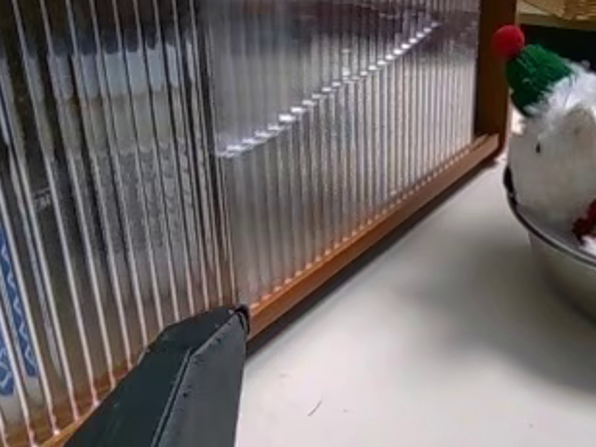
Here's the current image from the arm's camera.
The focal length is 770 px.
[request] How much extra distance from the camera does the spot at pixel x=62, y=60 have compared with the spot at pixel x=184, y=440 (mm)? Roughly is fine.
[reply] About 131mm further away.
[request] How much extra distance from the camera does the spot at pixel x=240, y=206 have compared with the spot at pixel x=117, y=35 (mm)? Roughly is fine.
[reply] About 57mm further away.
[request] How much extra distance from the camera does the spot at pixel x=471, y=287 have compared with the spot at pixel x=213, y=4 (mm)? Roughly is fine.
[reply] About 89mm further away.
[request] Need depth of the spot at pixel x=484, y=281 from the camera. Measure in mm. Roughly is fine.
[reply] 341mm or so.
